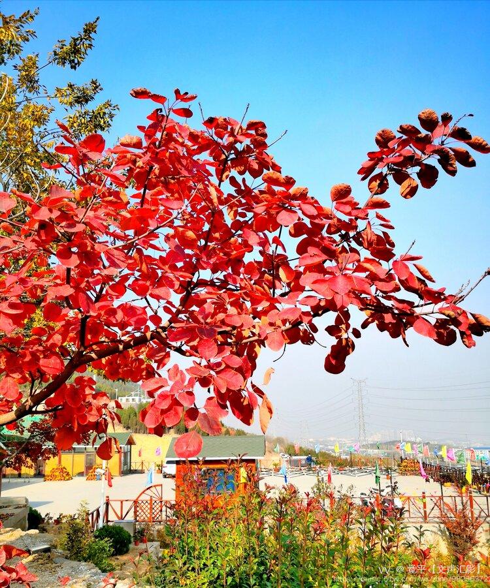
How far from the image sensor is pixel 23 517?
10.3m

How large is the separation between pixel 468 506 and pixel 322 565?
47.6 ft

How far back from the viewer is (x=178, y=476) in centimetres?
1145

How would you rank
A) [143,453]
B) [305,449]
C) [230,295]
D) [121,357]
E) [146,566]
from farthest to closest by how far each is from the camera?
[305,449] → [143,453] → [146,566] → [121,357] → [230,295]

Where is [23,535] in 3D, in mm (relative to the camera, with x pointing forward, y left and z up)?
(9164, 4395, -4790)

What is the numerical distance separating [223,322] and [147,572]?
328cm

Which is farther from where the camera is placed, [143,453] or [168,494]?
[143,453]

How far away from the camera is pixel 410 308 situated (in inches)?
52.1

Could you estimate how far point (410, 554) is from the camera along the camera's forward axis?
5.84 m

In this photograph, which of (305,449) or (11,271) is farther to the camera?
(305,449)

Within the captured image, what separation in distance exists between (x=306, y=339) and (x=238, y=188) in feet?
2.02

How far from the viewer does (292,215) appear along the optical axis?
138 cm

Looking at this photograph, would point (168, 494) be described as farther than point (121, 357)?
Yes

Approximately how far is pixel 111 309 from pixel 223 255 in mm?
465

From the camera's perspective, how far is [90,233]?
1694 millimetres

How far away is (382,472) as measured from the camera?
28891mm

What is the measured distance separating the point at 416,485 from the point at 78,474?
20803 mm

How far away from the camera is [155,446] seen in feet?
118

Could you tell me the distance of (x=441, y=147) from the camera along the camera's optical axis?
128 centimetres

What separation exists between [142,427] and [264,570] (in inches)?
1564

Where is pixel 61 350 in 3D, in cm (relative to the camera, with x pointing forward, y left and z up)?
(205, 81, -25)

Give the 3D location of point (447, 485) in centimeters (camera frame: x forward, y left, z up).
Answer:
(2162, -949, -895)

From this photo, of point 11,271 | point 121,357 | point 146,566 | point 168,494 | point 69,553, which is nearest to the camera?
point 121,357
